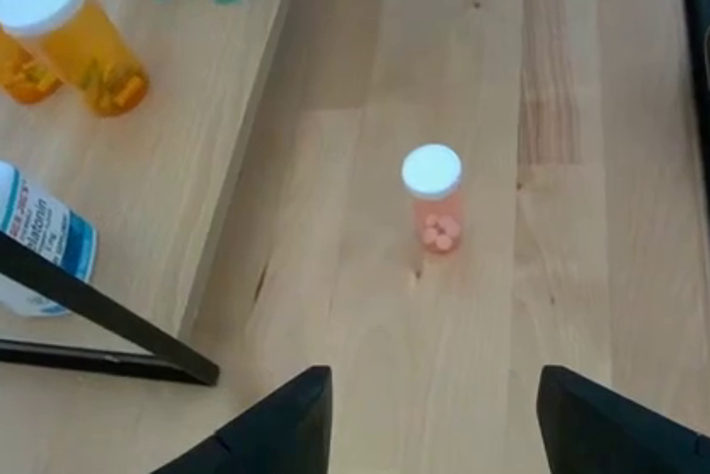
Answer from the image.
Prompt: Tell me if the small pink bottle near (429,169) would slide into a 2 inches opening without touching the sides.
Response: Yes.

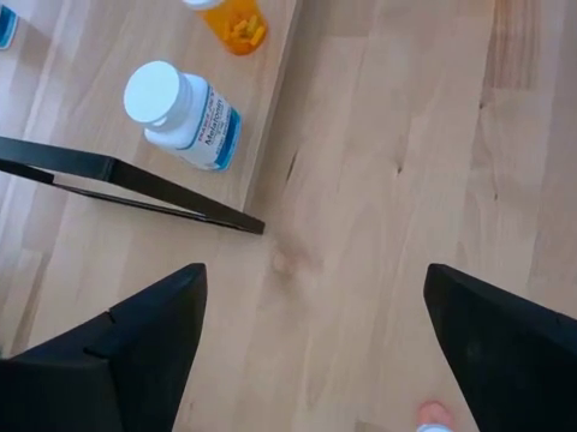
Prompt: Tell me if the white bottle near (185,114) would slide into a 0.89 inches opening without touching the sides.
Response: No.

